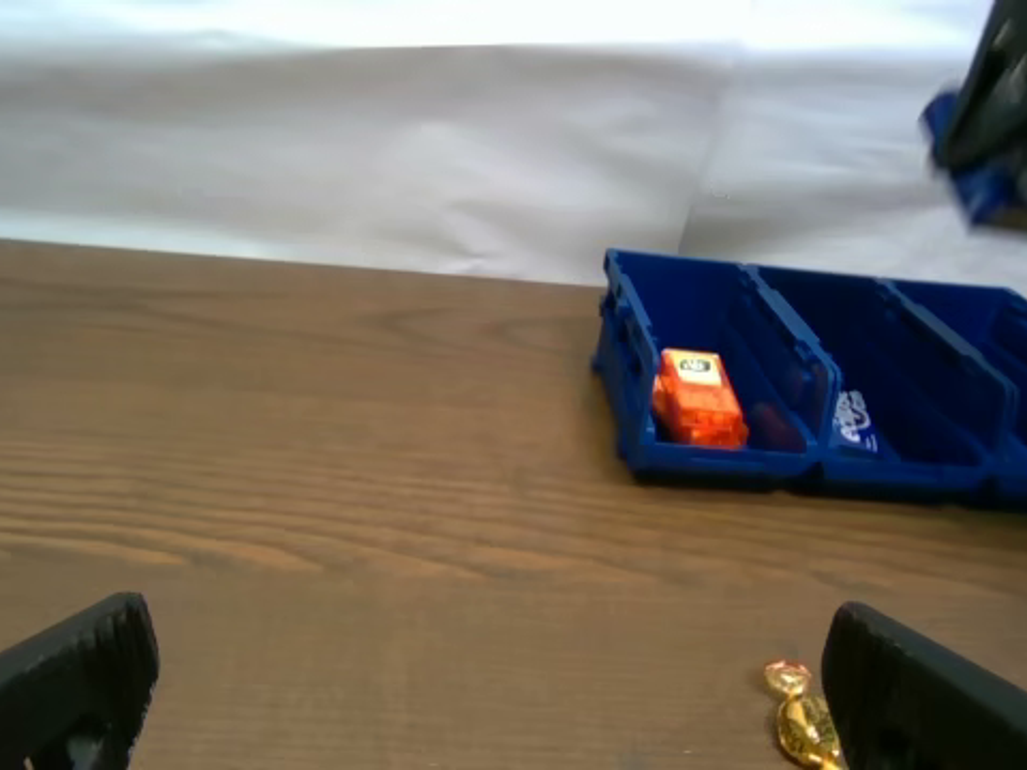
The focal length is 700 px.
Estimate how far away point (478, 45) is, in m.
0.522
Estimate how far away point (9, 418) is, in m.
0.393
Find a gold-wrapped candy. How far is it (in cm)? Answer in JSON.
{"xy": [805, 730], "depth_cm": 26.4}
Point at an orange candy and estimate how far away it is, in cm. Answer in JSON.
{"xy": [696, 407], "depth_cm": 38.8}
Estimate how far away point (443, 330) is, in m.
0.536
